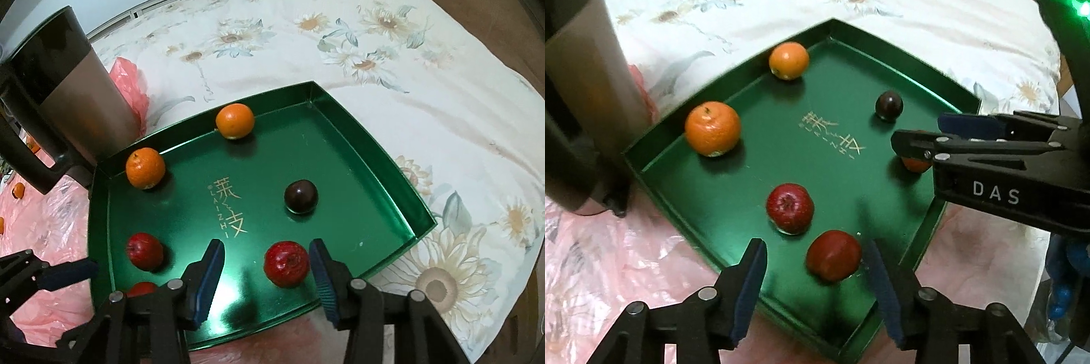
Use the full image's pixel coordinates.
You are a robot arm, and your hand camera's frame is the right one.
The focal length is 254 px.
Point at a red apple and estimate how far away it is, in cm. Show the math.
Position in the image: (834, 260)
Edge pixels: (815, 275), (853, 237)
Span in pixels = √((853 - 815)² + (275 - 237)²) = 54 px
Physical span ≈ 3.3 cm
Distance = focal length · physical span / span in pixels = 254 · 3.3 / 54 = 15.5 cm
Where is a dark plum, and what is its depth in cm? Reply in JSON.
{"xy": [889, 105], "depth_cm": 22.7}
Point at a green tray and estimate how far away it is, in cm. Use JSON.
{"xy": [905, 74], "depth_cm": 28.8}
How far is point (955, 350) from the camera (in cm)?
5.0
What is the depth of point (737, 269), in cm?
9.3
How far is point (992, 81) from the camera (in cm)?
30.8
